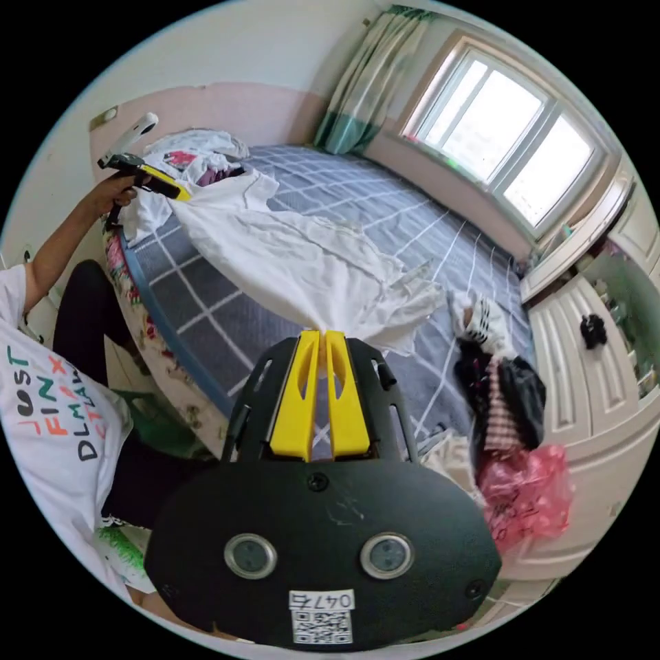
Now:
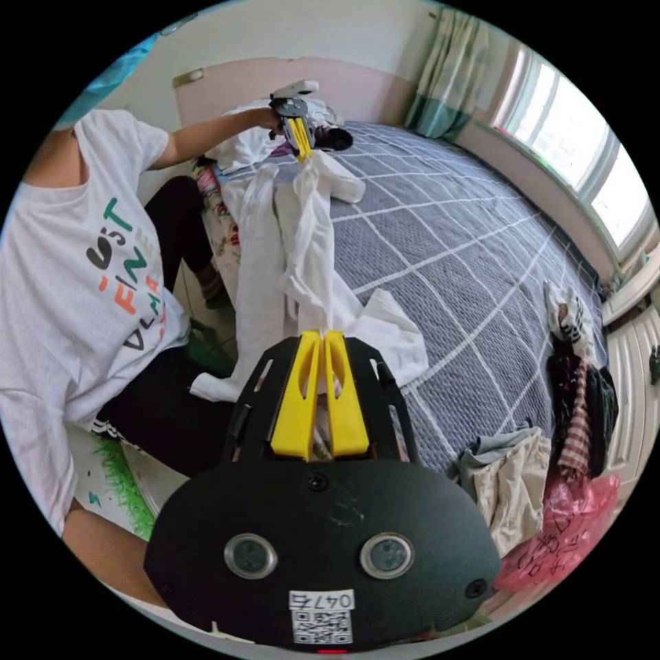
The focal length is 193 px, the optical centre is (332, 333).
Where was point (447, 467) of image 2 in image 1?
hidden
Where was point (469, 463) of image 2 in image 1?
hidden
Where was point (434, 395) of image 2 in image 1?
hidden
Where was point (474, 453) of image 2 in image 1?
hidden
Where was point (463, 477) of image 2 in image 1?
hidden
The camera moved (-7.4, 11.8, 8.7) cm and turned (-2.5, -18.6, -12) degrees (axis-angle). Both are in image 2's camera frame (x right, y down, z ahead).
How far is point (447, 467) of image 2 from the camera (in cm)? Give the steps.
In image 1: hidden, so can't triangulate
Depth by eye ≈ 24.9 cm
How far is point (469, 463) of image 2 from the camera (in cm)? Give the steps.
In image 1: hidden, so can't triangulate
Depth by eye ≈ 23.1 cm
